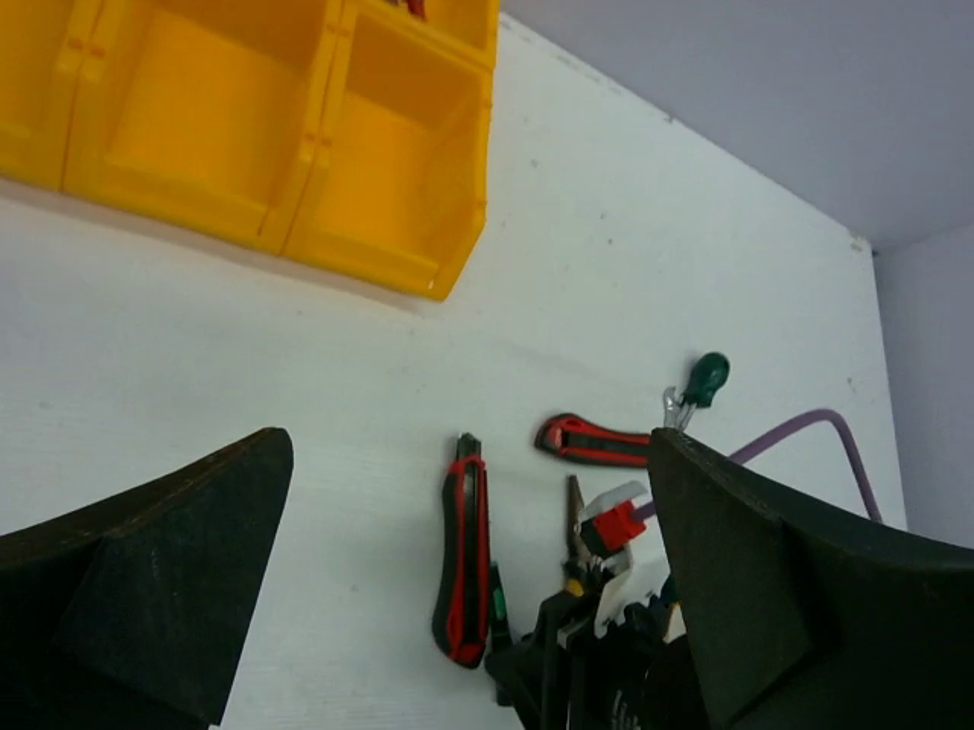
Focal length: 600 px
Which way should I jog the tool to line it up with the red-black utility knife located at (566, 437), left or right? right
Say the depth of the red-black utility knife located at (566, 437). 47.8 centimetres
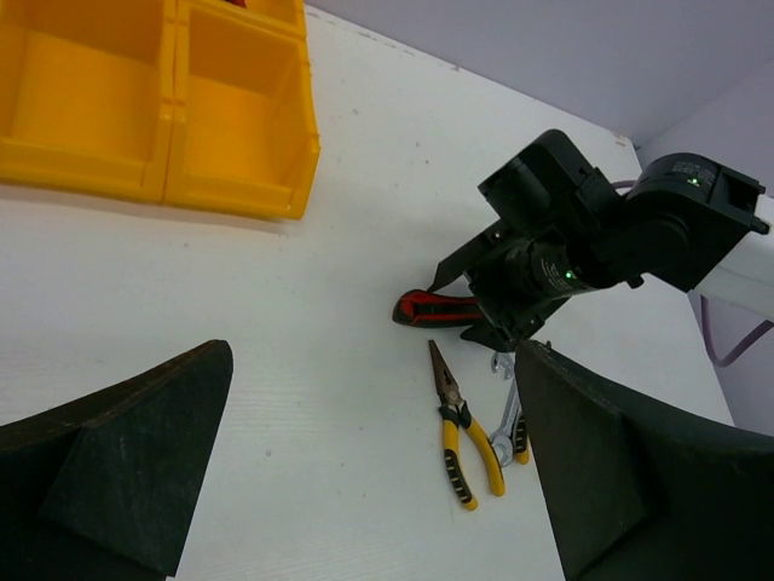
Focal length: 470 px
Which way should I jog the tool to line it up with the red-black utility knife, left or right? right
Say the depth of the red-black utility knife. 47.9 centimetres
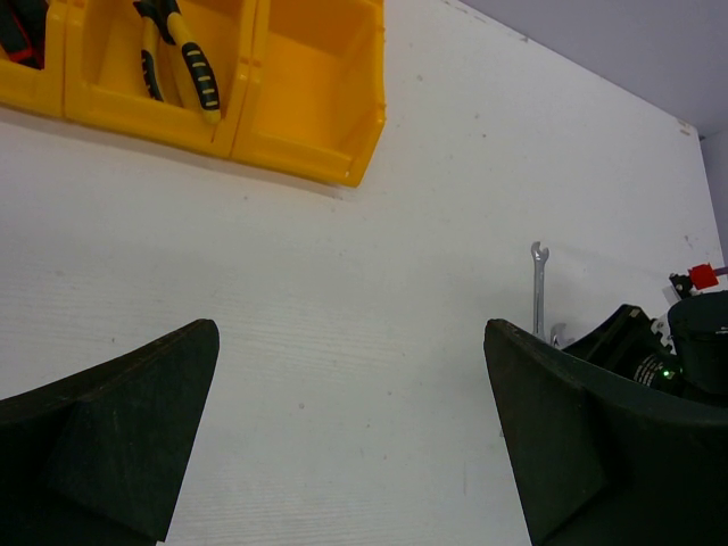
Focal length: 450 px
Which way should I jog the tool to line it up with the pliers located at (163, 19), left or right? left
Say the depth of the pliers located at (163, 19). 34.1 centimetres
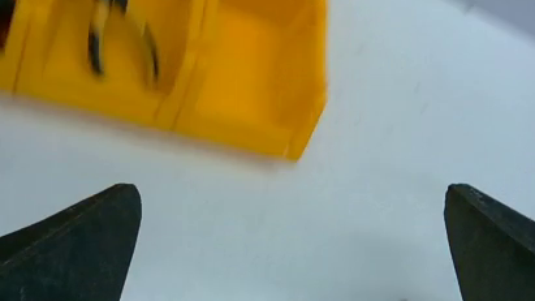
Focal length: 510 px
Which way should I jog the tool to line it up with the yellow tray located at (233, 8), left or right? left
Say the depth of the yellow tray located at (233, 8). 53.1 centimetres
